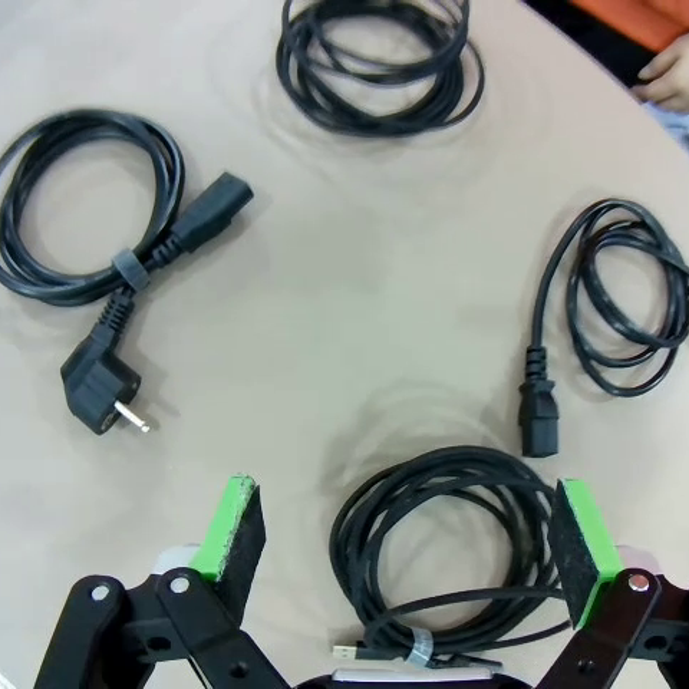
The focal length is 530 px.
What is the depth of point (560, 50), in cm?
34.3
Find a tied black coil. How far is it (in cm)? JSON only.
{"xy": [495, 481], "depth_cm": 26.7}
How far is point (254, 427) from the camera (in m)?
0.27
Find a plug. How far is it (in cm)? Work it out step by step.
Location: (537, 401)
Edges: (538, 348), (538, 457)
Apparent size = 457 − 348 = 109 px
Physical size ≈ 6.2 cm
Depth = focal length × physical size / apparent size = 530 × 6.2 / 109 = 30.1 cm
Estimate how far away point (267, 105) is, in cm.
29.0
